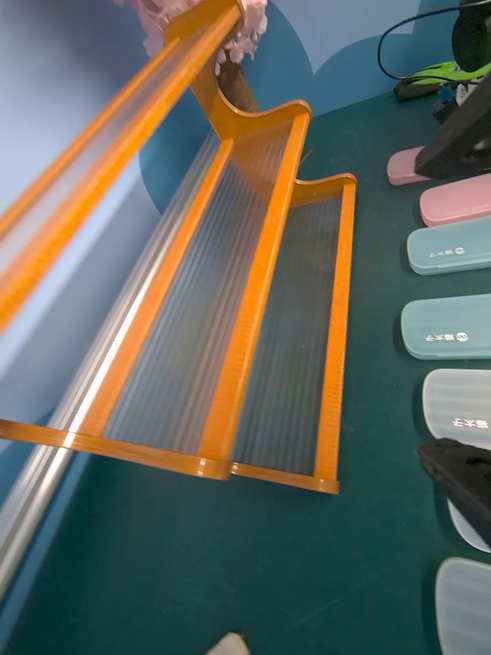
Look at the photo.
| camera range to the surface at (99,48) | 47.4 cm. |
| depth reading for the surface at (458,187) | 38.2 cm. |
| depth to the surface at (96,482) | 42.0 cm. |
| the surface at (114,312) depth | 45.1 cm. |
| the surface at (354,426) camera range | 30.8 cm. |
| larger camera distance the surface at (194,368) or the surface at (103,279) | The surface at (103,279). |
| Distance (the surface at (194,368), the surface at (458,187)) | 44.4 cm. |
